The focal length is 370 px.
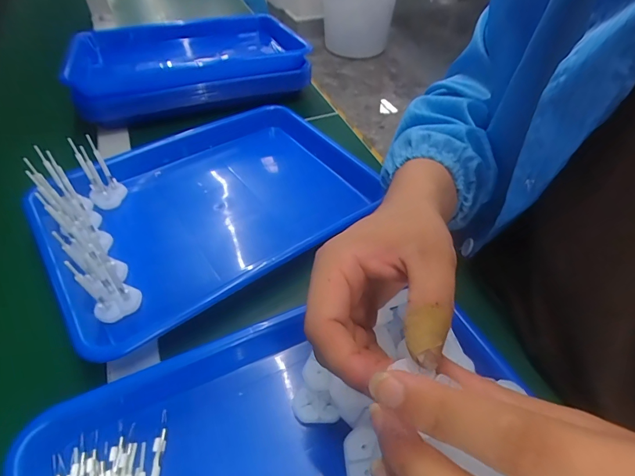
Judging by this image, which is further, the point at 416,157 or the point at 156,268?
the point at 156,268

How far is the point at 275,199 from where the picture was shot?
43.1 cm

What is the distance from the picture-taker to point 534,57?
0.25m

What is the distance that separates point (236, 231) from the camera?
1.293ft

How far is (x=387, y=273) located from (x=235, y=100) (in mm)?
420

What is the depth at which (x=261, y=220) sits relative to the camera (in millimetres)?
408

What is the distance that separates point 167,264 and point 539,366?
341 millimetres

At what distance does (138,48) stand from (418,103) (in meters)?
0.52

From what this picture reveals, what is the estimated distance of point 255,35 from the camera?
691mm

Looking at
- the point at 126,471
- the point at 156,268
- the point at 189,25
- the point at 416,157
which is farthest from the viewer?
the point at 189,25

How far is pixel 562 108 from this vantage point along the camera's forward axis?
0.730 feet

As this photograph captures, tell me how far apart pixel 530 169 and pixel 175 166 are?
384mm

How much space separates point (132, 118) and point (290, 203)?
0.26 meters

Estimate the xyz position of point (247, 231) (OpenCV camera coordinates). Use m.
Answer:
(-0.075, -0.007, 0.396)

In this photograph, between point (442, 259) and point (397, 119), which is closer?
point (442, 259)

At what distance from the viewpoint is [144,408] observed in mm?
270

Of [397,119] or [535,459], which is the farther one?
[397,119]

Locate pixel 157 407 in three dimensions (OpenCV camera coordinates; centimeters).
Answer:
(-11.8, 12.5, 27.1)

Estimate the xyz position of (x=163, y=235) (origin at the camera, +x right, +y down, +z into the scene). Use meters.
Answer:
(-0.163, -0.002, 0.391)

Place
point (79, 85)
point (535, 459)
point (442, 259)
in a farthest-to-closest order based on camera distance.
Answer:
point (79, 85)
point (442, 259)
point (535, 459)

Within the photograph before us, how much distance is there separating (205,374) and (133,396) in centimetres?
5.1

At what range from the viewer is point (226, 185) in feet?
1.45

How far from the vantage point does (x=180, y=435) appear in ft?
0.86
